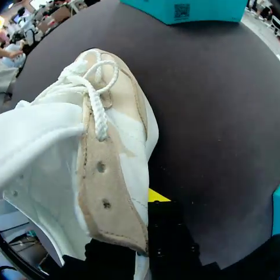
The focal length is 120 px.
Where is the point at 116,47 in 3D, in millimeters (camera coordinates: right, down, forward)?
(-49, -190, 197)

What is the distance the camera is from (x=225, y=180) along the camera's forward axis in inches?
5.29

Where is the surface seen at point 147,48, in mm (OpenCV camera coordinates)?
(14, -171, 182)

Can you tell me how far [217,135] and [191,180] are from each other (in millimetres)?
72

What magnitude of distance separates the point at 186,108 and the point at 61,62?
0.34m

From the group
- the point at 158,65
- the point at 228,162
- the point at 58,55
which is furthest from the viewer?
the point at 58,55

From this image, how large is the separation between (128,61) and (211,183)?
23.6 centimetres

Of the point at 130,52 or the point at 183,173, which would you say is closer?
the point at 183,173

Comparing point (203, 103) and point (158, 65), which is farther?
point (158, 65)

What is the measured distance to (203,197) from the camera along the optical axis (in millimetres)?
139

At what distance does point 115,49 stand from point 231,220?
0.38m

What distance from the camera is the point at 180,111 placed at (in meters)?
0.16

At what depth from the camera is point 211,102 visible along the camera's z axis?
15.0 cm

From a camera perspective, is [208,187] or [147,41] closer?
[208,187]

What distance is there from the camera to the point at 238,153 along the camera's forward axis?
0.441 feet

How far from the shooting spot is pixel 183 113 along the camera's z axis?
15.7cm

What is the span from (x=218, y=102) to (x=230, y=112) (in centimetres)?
2.2

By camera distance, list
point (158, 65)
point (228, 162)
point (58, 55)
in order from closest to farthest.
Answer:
point (228, 162) < point (158, 65) < point (58, 55)

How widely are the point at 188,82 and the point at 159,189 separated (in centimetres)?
15.8

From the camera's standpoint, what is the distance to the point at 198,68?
0.16 m

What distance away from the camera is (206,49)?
0.524 ft

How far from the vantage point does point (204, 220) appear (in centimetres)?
13.3

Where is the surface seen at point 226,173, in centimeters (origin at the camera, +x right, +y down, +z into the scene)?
(12.0, 4.5, 13.6)
